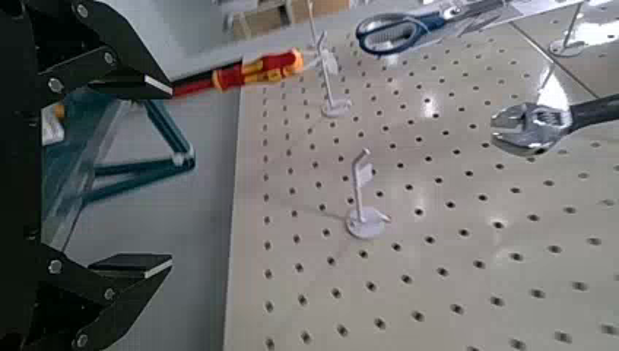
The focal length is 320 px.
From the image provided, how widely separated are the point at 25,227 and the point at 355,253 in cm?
23.9

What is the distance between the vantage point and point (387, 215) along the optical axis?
294 mm

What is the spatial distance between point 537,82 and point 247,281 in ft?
1.25

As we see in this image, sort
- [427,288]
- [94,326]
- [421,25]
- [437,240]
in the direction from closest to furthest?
[94,326], [427,288], [437,240], [421,25]

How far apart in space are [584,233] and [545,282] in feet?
0.18

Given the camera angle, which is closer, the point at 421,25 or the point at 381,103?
the point at 421,25

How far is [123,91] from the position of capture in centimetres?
12.3

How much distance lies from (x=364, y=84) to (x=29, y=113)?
396 millimetres

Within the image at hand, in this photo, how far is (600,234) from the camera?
243mm

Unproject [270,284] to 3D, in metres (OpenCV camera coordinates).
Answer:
(-0.035, 0.094, 0.278)

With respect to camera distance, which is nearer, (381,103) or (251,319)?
(251,319)

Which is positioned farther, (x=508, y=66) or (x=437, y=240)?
(x=508, y=66)

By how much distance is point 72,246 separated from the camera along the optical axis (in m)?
0.42

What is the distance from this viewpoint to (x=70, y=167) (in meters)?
0.31

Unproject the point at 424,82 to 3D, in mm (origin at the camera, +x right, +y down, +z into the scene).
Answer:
(143, -120, 399)

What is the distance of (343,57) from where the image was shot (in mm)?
476

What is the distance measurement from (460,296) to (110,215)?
1.450 ft

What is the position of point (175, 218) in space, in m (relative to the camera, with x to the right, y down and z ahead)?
(-0.174, 0.053, 0.406)

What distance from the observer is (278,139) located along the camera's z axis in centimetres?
39.7

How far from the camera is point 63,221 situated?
26.2 centimetres

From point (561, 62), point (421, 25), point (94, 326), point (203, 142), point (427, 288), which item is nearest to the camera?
point (94, 326)

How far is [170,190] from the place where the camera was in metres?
0.44

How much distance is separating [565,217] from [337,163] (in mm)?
207
